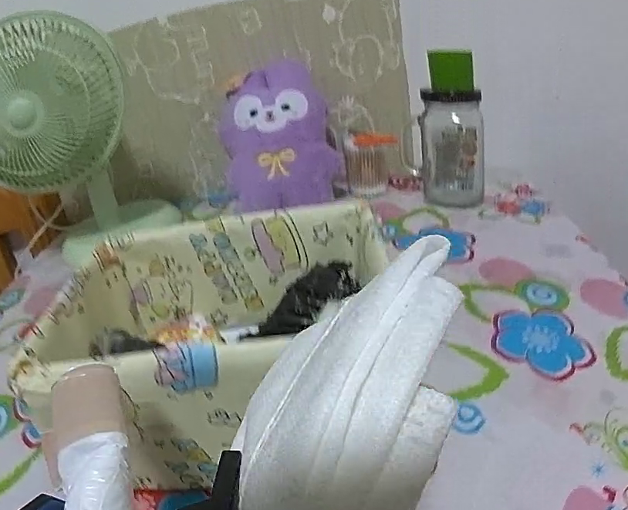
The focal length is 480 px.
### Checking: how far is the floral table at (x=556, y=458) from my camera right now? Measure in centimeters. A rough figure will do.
22 cm.

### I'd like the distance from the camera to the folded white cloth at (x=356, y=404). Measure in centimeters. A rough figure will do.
7 cm.

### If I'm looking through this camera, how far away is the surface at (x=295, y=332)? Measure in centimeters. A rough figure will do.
28 cm.

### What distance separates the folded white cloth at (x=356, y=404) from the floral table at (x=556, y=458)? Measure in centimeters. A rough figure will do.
22 cm.

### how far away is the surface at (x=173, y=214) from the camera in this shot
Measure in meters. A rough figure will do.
0.62 m.

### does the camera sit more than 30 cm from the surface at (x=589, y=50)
Yes.

